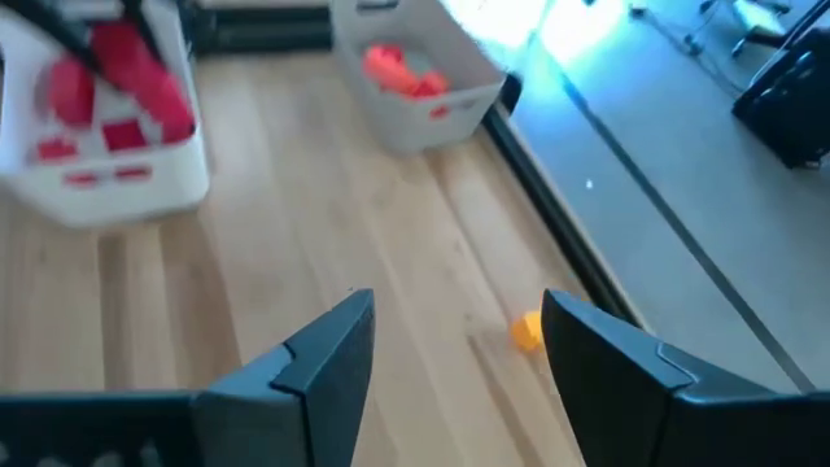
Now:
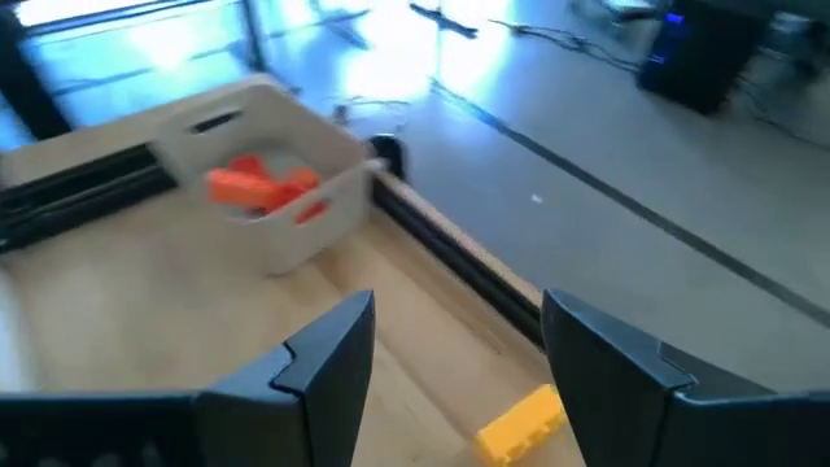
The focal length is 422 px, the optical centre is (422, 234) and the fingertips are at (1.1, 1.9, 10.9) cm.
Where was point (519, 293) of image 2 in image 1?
[580, 233]
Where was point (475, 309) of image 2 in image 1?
[538, 232]
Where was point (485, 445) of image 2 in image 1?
[526, 325]
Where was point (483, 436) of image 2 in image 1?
[525, 318]
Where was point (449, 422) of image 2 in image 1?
[498, 302]
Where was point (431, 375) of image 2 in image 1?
[493, 268]
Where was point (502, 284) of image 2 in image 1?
[569, 222]
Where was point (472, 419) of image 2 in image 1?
[515, 307]
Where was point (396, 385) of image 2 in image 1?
[466, 266]
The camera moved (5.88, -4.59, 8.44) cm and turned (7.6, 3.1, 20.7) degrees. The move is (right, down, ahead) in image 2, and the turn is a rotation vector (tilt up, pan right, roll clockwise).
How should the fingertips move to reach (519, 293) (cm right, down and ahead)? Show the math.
In image 1: (580, 233)
Lens distortion: small
Corrected for the turn = (580, 233) rotated by (-7.6, -3.1, -20.7) degrees = (554, 237)
Parallax in y = 237 - 293 = -56 px
Pixels from centre = 237 - 234 = 3 px
Depth = (focal length · move down - pixels from centre · move ahead) / parallax = (422 · (-4.59) - 3 · 8.44) / (-56) = (-1936.98 - 25.32) / (-56) = -1962.3 / (-56) = 35.0 cm
Right of the camera = (x - centre x) · depth / focal length = (519 - 422) · 35.0 / 422 = 8.0 cm
Down from the camera = (y - centre y) · depth / focal length = (293 - 234) · 35.0 / 422 = 4.9 cm
Offset = (right, down, depth) - fingertips = (8.0, 4.9, 35.0) - (1.1, 1.9, 10.9) = (6.9, 3.0, 24.1) cm
If I closed now, would that point be between the fingertips? no
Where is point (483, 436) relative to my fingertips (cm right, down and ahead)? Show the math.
In image 1: (525, 318)
Lens distortion: small
Corrected for the turn = (525, 318) rotated by (-7.6, -3.1, -20.7) degrees = (538, 336)
Parallax in y = 336 - 436 = -100 px
Pixels from centre = 336 - 234 = 102 px
Depth = (focal length · move down - pixels from centre · move ahead) / parallax = (422 · (-4.59) - 102 · 8.44) / (-100) = (-1936.98 - 860.88) / (-100) = -2797.86 / (-100) = 28.0 cm
Right of the camera = (x - centre x) · depth / focal length = (483 - 422) · 28.0 / 422 = 4.0 cm
Down from the camera = (y - centre y) · depth / focal length = (436 - 234) · 28.0 / 422 = 13.4 cm
Offset = (right, down, depth) - fingertips = (4.0, 13.4, 28.0) - (1.1, 1.9, 10.9) = (2.9, 11.5, 17.1) cm
If I closed now, would that point be between the fingertips? no
